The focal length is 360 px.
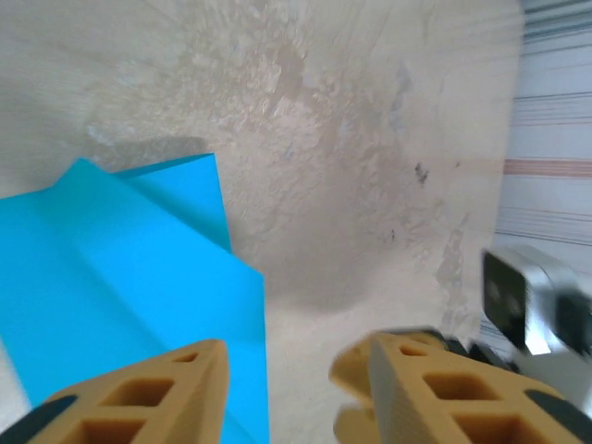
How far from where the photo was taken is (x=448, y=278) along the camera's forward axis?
457 mm

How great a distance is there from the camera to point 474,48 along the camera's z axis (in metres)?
0.414

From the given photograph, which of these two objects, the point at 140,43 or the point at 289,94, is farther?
the point at 289,94

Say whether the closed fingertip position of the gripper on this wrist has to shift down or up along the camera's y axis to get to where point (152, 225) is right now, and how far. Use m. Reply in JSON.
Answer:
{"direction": "up", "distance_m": 0.032}

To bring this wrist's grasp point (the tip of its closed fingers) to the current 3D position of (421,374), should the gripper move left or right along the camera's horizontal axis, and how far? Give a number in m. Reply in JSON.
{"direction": "right", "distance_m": 0.024}

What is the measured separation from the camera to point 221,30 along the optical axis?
16.9cm

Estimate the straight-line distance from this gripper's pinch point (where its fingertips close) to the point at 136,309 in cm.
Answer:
7.9

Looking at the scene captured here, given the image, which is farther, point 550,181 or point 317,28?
point 550,181

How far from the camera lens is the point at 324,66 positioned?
22.5 centimetres

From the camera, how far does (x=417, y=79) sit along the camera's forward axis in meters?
0.321

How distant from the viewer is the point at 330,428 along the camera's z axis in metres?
0.293

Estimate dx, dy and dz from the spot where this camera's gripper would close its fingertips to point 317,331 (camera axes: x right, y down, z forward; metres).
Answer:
(0.018, 0.047, 0.167)

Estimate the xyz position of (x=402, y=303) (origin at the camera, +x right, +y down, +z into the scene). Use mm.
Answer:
(112, 85, 364)

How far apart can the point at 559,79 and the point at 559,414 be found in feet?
2.263

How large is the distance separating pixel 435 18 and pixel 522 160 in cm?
38.5

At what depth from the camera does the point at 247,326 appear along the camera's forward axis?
0.594ft

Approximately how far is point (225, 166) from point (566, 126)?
61.8 cm

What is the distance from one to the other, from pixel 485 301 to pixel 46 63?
0.749 ft

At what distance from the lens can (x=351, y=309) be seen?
0.953ft

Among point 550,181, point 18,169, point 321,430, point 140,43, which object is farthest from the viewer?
point 550,181

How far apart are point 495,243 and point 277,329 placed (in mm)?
553

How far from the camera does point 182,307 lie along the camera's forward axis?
0.154m

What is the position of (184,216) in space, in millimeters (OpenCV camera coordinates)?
(-47, -1, 158)

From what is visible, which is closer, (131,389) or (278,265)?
(131,389)

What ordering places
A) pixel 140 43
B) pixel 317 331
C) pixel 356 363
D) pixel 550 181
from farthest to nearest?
pixel 550 181
pixel 317 331
pixel 356 363
pixel 140 43

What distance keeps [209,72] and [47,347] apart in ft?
0.431

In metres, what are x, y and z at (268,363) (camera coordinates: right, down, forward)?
(-0.015, 0.090, 0.226)
